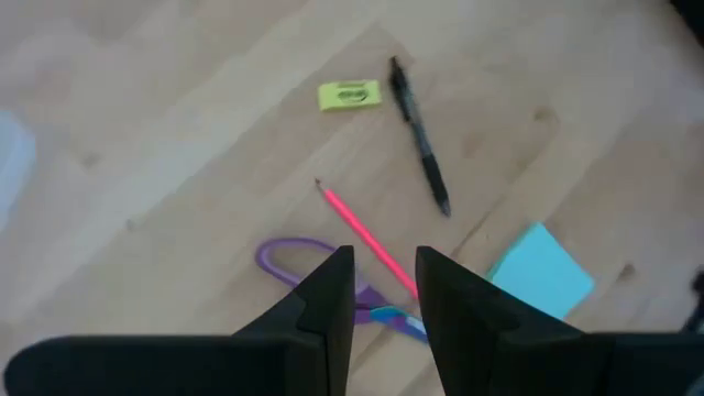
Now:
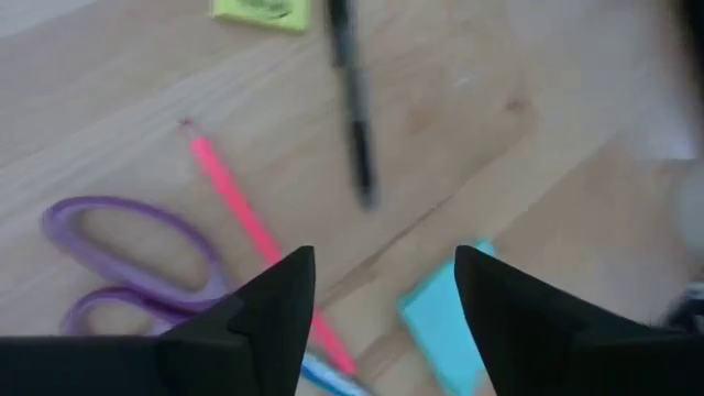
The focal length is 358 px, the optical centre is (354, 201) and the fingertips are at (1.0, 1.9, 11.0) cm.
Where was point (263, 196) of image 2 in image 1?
[375, 221]
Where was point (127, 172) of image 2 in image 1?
[291, 219]
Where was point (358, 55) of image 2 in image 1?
[416, 112]
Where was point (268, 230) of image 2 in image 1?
[382, 244]
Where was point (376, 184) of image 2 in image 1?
[446, 198]
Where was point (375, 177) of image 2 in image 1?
[444, 193]
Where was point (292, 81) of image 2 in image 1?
[377, 139]
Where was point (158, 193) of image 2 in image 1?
[312, 229]
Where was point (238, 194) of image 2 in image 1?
[358, 222]
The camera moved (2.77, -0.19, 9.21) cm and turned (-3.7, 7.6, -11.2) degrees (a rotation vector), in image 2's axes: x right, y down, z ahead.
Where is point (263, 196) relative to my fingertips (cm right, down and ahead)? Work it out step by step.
In image 1: (375, 221)
Lens distortion: small
Corrected for the turn = (375, 221) rotated by (3.7, -7.6, 11.2) degrees = (326, 197)
Parallax in x = 326 - 263 = 63 px
Pixels from centre = 326 - 354 = -28 px
Depth = (focal length · move right - pixels from centre · move ahead) / parallax = (358 · 2.77 - (-28) · 9.21) / 63 = (991.66 - (-257.88)) / 63 = 1249.54 / 63 = 19.8 cm
Right of the camera = (x - centre x) · depth / focal length = (263 - 354) · 19.8 / 358 = -5.0 cm
Down from the camera = (y - centre y) · depth / focal length = (196 - 201) · 19.8 / 358 = -0.3 cm
From the fingertips = (right, down, depth) - fingertips = (-5.0, -0.3, 19.8) - (1.0, 1.9, 11.0) = (-6.0, -2.2, 8.8) cm
Between the fingers? no
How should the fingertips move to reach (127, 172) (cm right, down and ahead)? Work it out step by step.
In image 1: (291, 219)
Lens distortion: small
Corrected for the turn = (291, 219) rotated by (3.7, -7.6, 11.2) degrees = (241, 178)
Parallax in x = 241 - 127 = 114 px
Pixels from centre = 241 - 354 = -113 px
Depth = (focal length · move right - pixels from centre · move ahead) / parallax = (358 · 2.77 - (-113) · 9.21) / 114 = (991.66 - (-1040.73)) / 114 = 2032.39 / 114 = 17.8 cm
Right of the camera ≈ -11.5 cm
Down from the camera ≈ -1.5 cm
From the fingertips = (right, down, depth) - fingertips = (-11.5, -1.5, 17.8) - (1.0, 1.9, 11.0) = (-12.5, -3.4, 6.8) cm
Between the fingers? no
